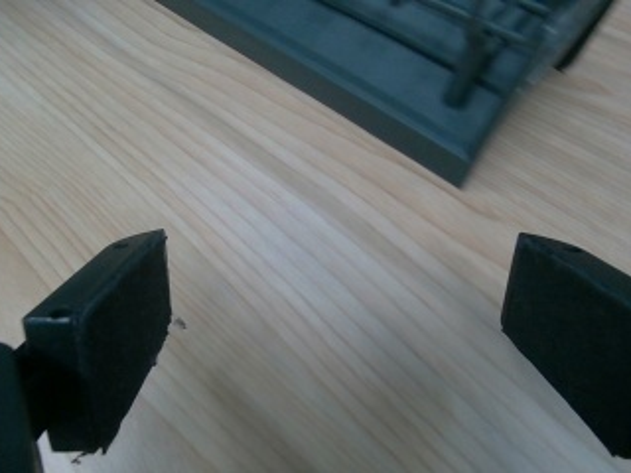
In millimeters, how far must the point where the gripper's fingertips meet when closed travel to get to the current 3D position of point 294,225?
35

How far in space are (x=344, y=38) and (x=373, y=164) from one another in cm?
5.3

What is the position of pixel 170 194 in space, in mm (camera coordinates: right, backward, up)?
(-51, -149, 15)

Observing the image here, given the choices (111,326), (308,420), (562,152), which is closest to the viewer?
(111,326)

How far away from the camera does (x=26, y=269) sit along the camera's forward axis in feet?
0.425

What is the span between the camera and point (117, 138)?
0.162 meters

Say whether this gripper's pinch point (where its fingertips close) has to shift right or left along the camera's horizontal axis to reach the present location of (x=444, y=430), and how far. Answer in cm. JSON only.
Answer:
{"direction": "right", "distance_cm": 3.1}

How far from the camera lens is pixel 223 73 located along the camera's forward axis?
0.186 meters

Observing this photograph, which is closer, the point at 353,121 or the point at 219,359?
the point at 219,359

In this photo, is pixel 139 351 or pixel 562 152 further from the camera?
pixel 562 152

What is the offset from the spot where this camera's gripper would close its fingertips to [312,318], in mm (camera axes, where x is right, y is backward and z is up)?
(-4, -14, -18)

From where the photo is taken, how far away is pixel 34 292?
0.125 meters

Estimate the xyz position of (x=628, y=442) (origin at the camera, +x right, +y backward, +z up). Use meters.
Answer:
(0.047, -0.067, -0.031)

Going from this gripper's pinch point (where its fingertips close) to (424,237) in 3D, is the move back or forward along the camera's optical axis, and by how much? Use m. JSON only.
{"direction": "forward", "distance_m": 0.032}

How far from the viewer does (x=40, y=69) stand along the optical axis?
18.2cm

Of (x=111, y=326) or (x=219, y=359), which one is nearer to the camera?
(x=111, y=326)

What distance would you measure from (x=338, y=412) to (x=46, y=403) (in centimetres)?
7.3

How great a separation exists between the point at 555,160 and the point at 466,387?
9.8 cm

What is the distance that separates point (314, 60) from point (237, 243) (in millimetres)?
82

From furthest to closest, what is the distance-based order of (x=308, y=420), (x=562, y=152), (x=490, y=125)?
(x=562, y=152), (x=490, y=125), (x=308, y=420)

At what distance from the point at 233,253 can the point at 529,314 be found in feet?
0.282

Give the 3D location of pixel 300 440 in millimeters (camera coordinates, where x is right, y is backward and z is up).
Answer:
(-4, -109, -52)

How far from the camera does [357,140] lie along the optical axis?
0.167 meters

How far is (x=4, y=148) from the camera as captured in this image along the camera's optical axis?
0.512ft

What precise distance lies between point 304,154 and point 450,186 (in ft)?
0.179

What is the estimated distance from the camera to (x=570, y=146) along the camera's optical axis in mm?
171

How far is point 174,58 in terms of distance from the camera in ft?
0.626
